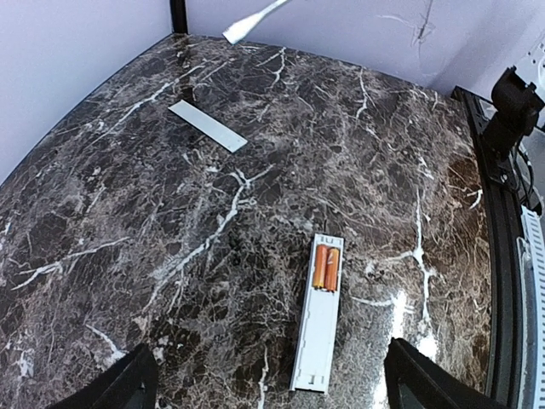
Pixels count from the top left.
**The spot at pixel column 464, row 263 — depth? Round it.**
Approximately 29 cm.

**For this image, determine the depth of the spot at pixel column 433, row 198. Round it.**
Approximately 35 cm.

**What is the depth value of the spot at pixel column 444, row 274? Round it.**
Approximately 28 cm.

